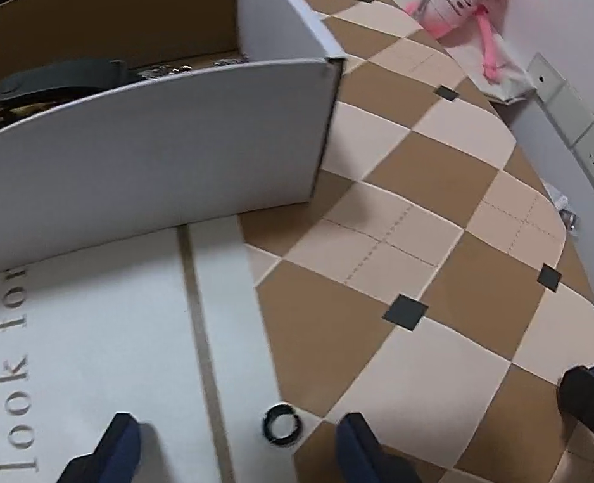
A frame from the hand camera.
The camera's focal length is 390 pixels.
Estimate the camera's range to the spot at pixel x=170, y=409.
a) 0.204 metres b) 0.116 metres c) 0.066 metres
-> b) 0.116 metres
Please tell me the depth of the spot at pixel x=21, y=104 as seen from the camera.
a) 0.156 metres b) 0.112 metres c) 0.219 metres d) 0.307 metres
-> b) 0.112 metres
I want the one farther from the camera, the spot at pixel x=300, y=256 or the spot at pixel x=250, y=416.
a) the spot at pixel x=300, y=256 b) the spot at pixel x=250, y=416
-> a) the spot at pixel x=300, y=256
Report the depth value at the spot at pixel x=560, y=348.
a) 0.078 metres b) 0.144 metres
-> b) 0.144 metres
